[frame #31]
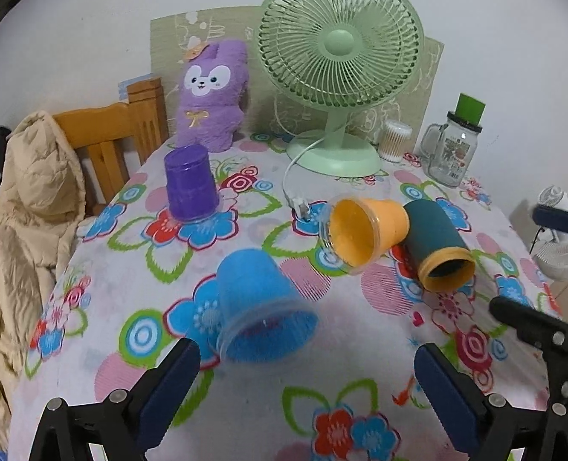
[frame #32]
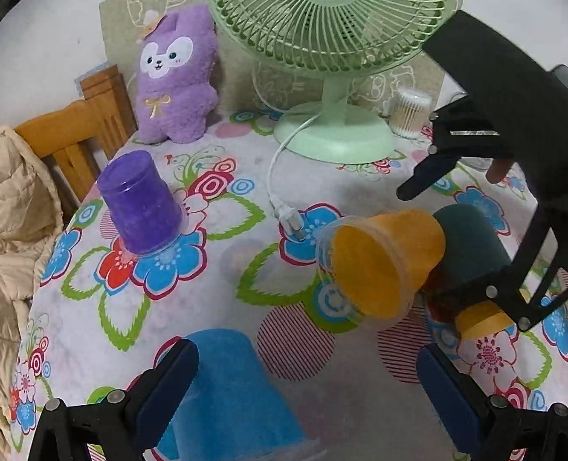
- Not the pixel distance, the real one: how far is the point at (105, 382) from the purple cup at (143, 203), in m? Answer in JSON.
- {"estimate_m": 0.147}
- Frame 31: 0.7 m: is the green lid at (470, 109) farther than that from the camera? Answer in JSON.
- {"estimate": false}
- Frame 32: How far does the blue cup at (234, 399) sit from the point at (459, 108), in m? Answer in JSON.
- {"estimate_m": 0.217}
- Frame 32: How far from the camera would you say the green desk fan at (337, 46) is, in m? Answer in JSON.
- {"estimate_m": 0.185}
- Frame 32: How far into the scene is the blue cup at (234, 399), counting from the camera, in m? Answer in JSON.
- {"estimate_m": 0.094}
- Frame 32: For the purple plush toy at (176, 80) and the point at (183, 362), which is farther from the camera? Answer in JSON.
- {"estimate": "purple plush toy at (176, 80)"}
